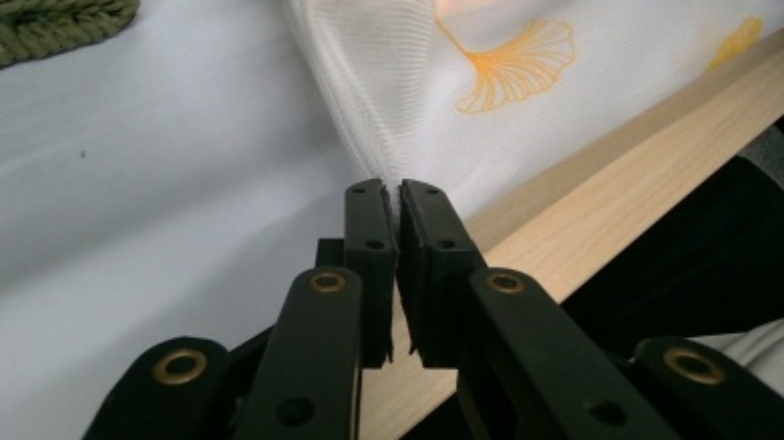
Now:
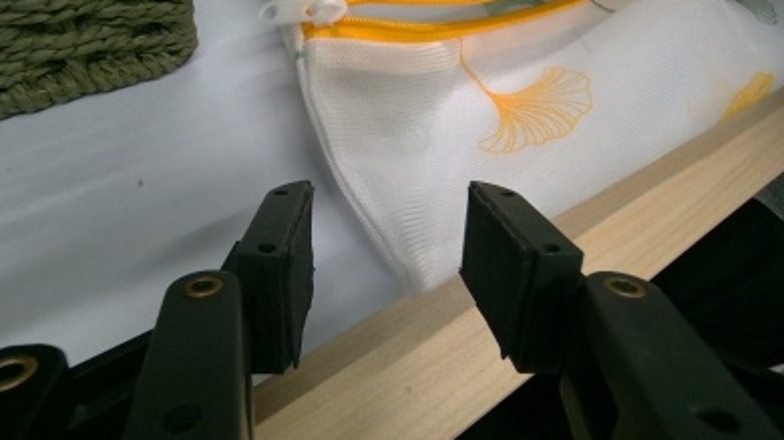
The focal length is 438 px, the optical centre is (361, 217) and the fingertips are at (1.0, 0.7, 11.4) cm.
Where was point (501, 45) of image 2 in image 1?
out of view
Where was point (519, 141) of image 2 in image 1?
[498, 98]
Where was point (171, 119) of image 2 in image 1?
[114, 86]
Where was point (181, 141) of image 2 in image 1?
[126, 110]
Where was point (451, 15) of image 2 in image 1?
out of view
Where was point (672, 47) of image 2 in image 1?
out of view
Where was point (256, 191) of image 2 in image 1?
[213, 160]
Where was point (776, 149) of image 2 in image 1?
[765, 101]
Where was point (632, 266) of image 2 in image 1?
[617, 225]
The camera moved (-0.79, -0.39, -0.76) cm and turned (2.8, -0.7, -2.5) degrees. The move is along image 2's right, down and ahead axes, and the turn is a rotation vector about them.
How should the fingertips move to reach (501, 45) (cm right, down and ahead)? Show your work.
In image 1: out of view, so can't triangulate
Estimated depth ≈ 17.6 cm
Right of the camera = (x - centre x) · depth / focal length = (501 - 361) · 17.6 / 438 = 5.6 cm
Down from the camera = (y - centre y) · depth / focal length = (45 - 217) · 17.6 / 438 = -6.9 cm
Offset = (right, down, depth) - fingertips = (5.6, -6.9, 17.6) - (1.0, 0.7, 11.4) = (4.6, -7.6, 6.2) cm
Between the fingers? no
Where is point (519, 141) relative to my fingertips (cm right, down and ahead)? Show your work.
In image 1: (498, 98)
Lens distortion: small
With the camera's turn undone = (498, 98) rotated by (-2.8, 0.7, 2.5) degrees = (507, 126)
Disparity in y = 126 - 141 = -15 px
Pixels from centre = 126 - 217 = -91 px
Depth = (focal length · move down - pixels from centre · move ahead) / disparity = (438 · (-0.39) - (-91) · (-0.76)) / (-15) = (-170.82 - 69.16) / (-15) = -239.98 / (-15) = 16.0 cm
Right of the camera = (x - centre x) · depth / focal length = (519 - 361) · 16.0 / 438 = 5.8 cm
Down from the camera = (y - centre y) · depth / focal length = (141 - 217) · 16.0 / 438 = -2.8 cm
Offset = (right, down, depth) - fingertips = (5.8, -2.8, 16.0) - (1.0, 0.7, 11.4) = (4.8, -3.5, 4.6) cm
Between the fingers? no
